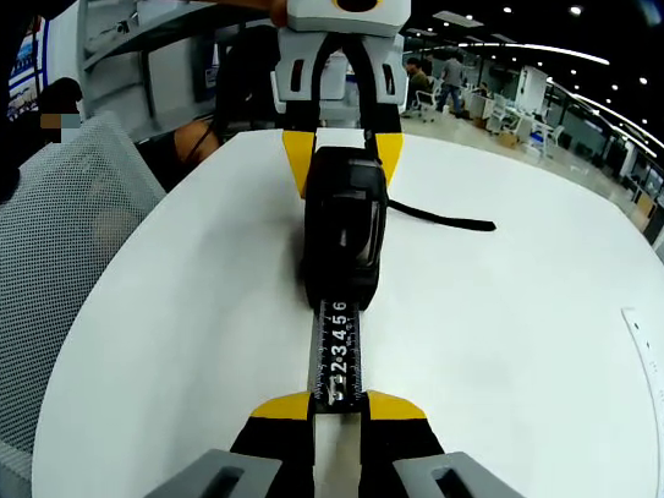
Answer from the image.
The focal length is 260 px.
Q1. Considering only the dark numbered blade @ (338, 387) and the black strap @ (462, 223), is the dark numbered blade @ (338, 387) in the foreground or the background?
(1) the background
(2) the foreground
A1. 2

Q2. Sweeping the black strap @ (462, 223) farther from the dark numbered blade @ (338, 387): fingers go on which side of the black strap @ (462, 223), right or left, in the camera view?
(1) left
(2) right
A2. 1

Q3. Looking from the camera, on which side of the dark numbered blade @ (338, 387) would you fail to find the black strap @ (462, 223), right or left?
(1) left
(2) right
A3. 1

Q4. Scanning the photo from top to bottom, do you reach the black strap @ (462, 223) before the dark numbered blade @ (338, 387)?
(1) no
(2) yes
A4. 2

